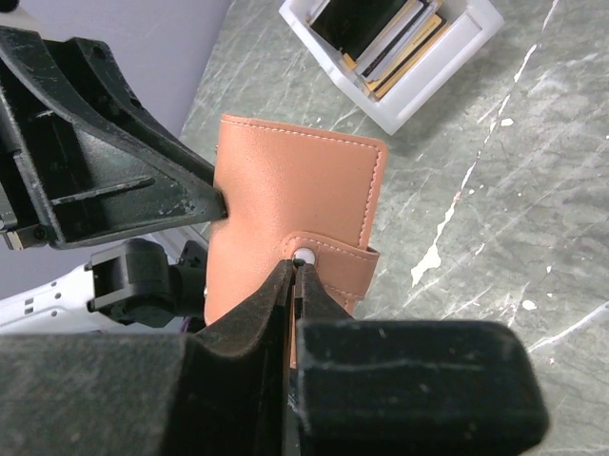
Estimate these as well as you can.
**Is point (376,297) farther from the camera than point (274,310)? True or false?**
true

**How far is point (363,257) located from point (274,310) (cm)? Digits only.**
6.6

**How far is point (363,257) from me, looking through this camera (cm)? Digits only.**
15.4

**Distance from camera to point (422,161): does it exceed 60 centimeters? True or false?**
false

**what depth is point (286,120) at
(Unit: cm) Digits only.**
47.1

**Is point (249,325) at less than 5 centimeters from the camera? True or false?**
false

